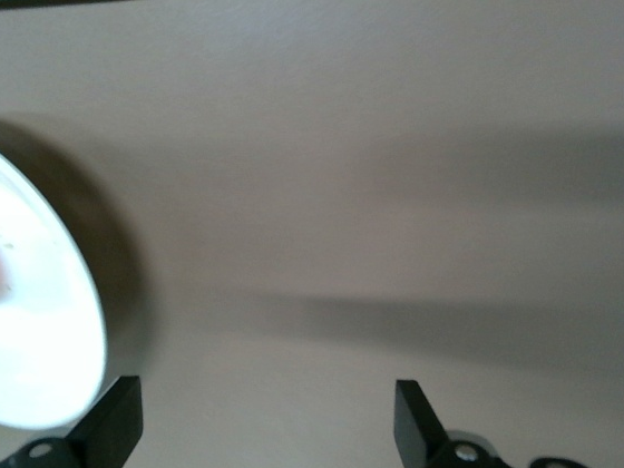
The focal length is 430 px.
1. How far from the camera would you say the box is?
I can't spot any box.
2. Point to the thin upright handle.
I can't find the thin upright handle in this picture.
3. Can you see a plate? Yes or no?
Yes.
